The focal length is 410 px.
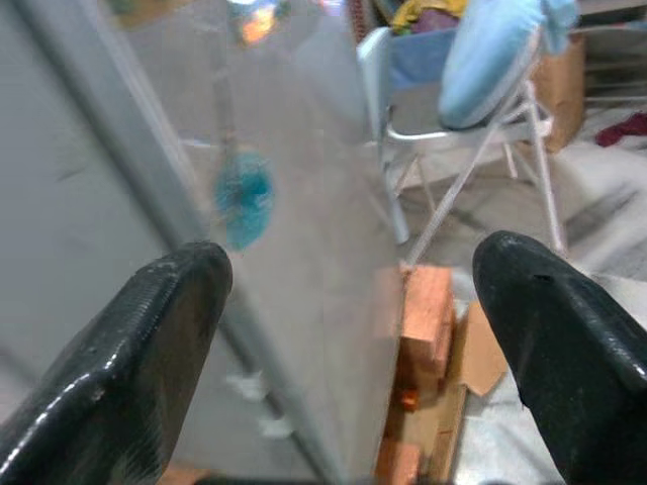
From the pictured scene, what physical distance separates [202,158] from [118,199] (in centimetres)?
5.5

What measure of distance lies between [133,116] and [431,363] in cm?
72.6

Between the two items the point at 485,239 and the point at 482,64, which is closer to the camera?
the point at 485,239

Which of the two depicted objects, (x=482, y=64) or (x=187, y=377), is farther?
(x=482, y=64)

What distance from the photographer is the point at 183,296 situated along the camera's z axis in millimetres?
74

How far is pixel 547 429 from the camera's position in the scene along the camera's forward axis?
74mm

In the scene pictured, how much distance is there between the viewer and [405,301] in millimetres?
849

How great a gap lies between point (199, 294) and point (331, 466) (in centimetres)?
44.9

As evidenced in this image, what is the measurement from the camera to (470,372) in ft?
2.709

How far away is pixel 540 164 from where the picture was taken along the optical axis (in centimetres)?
94.2

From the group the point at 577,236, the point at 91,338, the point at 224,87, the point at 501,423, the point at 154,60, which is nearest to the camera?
the point at 91,338

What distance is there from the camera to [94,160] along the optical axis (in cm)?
22.6

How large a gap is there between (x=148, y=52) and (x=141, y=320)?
201mm

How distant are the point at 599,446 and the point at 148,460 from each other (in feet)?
0.232

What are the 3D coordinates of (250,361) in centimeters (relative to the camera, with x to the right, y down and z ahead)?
(-6.3, 9.9, 33.9)

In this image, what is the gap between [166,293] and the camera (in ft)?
0.228

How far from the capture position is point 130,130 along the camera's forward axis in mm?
219

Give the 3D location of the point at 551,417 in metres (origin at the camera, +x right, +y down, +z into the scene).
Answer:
(0.040, 0.031, 0.073)

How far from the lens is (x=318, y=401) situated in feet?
1.374

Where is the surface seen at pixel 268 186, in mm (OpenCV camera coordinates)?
(-46, -44, 322)

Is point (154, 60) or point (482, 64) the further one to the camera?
point (482, 64)

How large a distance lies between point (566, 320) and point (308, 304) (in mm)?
340

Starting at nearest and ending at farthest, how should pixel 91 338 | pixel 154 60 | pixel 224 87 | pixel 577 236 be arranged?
pixel 91 338 < pixel 154 60 < pixel 224 87 < pixel 577 236
